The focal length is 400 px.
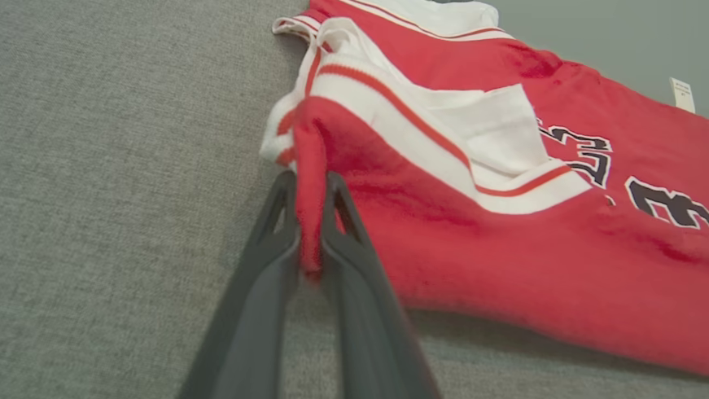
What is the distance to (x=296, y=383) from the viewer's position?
0.12 m

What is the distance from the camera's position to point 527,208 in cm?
18.3

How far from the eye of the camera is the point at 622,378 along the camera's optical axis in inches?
6.82

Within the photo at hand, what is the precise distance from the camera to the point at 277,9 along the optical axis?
0.773 feet

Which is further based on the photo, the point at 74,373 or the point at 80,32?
the point at 80,32

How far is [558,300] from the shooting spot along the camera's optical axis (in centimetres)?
15.7

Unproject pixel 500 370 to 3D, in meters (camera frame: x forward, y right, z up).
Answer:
(0.154, 0.051, -0.060)

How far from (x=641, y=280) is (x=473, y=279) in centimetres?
10.0

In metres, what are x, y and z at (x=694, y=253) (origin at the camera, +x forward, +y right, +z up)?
(0.220, 0.170, -0.027)

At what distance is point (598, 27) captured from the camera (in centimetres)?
72.2

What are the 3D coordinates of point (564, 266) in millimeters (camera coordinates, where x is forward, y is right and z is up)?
(172, 83, -26)

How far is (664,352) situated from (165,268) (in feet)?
0.65

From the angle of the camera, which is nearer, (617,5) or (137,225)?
(137,225)

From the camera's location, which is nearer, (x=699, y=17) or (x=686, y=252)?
(x=686, y=252)

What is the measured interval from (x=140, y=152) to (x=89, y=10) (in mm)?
98

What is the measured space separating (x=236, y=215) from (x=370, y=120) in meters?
0.06

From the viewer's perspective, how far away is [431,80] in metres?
0.24

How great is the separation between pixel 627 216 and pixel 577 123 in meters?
0.10

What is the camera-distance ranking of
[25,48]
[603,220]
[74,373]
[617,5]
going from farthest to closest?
[617,5], [603,220], [25,48], [74,373]

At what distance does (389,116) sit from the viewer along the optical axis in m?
0.12

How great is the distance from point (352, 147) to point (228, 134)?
0.07 m

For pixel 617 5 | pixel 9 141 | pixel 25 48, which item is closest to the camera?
pixel 9 141

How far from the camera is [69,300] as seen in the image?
10.9 centimetres
